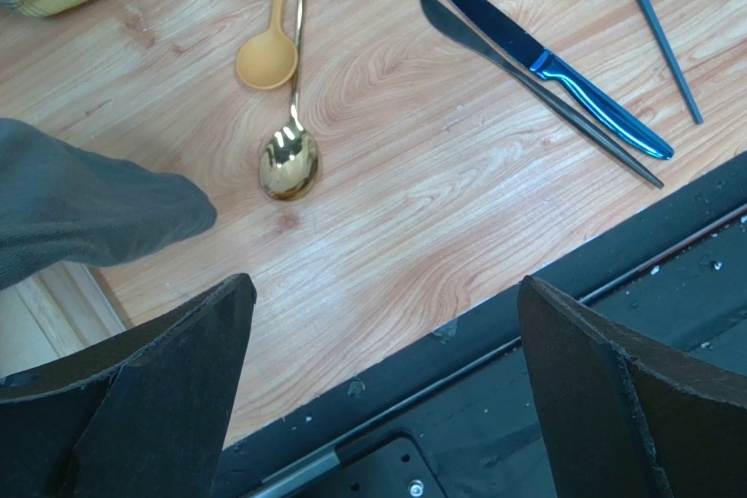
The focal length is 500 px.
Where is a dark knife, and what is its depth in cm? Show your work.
Location: (451, 26)
Edge pixels: (420, 1), (634, 171)
Apparent size = √((634 - 420)² + (171 - 1)²) = 273 px
Physical size ≈ 18.9 cm
Depth = focal length · physical size / apparent size = 500 · 18.9 / 273 = 34.6 cm
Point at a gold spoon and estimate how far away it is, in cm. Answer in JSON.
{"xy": [290, 154], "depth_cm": 32.1}
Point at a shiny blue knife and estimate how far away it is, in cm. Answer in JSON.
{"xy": [489, 18], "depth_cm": 34.0}
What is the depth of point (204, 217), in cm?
28.9
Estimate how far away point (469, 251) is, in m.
0.348
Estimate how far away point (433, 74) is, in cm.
34.5
